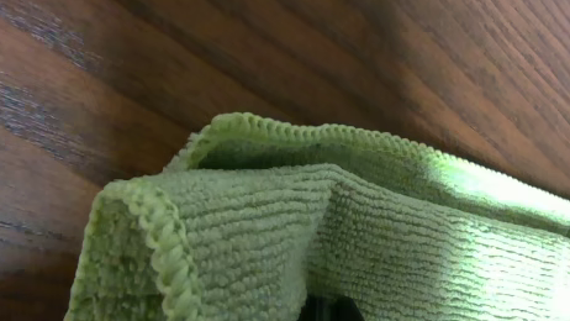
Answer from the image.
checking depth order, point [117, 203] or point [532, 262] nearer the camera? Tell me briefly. Looks like point [117, 203].
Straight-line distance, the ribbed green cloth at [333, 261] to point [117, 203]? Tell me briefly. I'd say 2.0 inches.
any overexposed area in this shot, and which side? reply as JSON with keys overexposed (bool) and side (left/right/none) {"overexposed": true, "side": "right"}
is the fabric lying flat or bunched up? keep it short bunched up, with folds
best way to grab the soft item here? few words pinch a raised fold or edge
